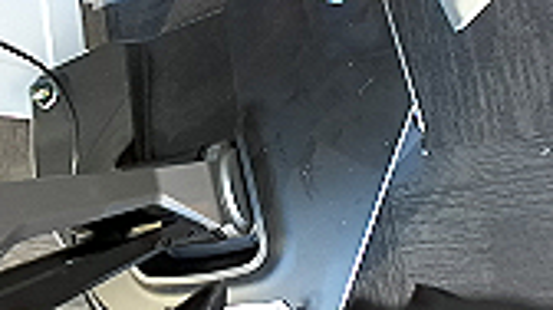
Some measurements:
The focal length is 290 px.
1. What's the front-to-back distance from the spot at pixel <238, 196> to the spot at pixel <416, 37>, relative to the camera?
The spot at pixel <416, 37> sits deeper in the scene than the spot at pixel <238, 196>, by 26.7 cm.
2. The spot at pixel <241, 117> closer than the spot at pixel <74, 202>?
no
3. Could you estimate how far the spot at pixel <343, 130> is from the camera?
From the viewpoint of this photo, the spot at pixel <343, 130> is 38.5 cm away.
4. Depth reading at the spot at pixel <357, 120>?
The spot at pixel <357, 120> sits 38.1 cm from the camera.
